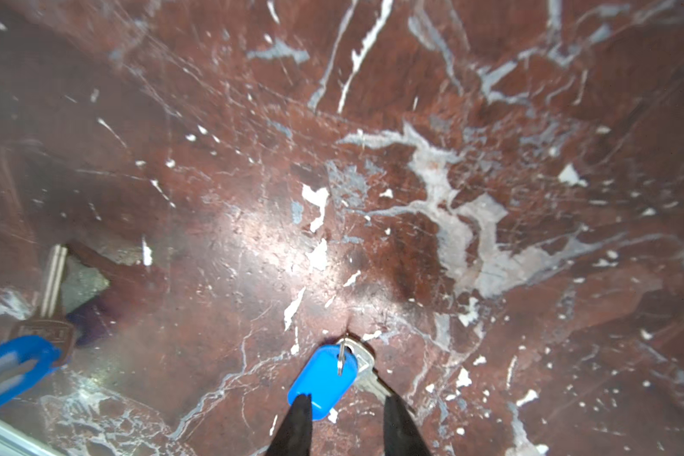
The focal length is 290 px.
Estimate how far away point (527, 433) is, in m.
0.134
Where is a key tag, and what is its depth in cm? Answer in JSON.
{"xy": [318, 382], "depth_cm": 13.5}
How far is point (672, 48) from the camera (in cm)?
8.4
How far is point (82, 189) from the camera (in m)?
0.132
